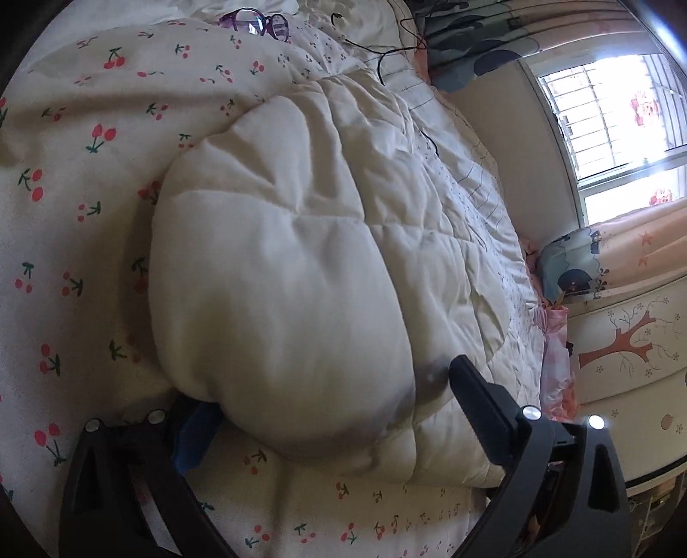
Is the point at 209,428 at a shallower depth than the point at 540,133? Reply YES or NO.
YES
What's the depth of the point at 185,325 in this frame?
6.5 centimetres
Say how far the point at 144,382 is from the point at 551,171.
138.1 centimetres
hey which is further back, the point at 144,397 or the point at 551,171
the point at 551,171
